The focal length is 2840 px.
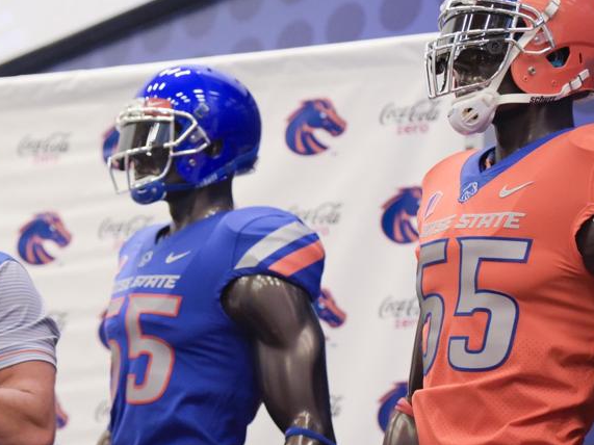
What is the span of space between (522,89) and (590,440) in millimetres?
2232

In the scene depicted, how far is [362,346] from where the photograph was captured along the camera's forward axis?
6.86 meters

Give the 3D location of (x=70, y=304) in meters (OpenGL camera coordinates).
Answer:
(-0.62, -0.22, -7.79)

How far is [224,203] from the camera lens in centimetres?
524

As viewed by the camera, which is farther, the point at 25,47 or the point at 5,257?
the point at 25,47

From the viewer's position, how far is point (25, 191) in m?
7.97

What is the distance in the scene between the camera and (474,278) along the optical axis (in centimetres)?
406

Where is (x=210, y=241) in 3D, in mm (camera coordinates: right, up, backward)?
(-151, -34, -4971)

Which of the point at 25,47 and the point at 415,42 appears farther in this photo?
the point at 25,47

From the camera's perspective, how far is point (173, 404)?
15.7 feet

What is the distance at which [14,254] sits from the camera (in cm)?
793

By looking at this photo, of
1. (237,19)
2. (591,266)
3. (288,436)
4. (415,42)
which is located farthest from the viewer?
(237,19)

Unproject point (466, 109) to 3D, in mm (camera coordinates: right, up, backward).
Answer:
(248, 165, -4160)

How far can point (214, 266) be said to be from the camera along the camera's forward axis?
4.90m

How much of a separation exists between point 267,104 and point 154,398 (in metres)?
2.53

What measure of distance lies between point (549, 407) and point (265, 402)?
0.98 meters

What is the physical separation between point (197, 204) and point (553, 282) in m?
1.39

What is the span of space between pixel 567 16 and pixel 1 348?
1.25m

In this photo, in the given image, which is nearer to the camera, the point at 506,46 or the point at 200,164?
the point at 506,46

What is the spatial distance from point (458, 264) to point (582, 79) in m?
0.34

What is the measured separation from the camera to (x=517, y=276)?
396 cm

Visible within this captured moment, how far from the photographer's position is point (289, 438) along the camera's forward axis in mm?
4629

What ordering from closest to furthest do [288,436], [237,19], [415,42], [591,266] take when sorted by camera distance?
[591,266] → [288,436] → [415,42] → [237,19]
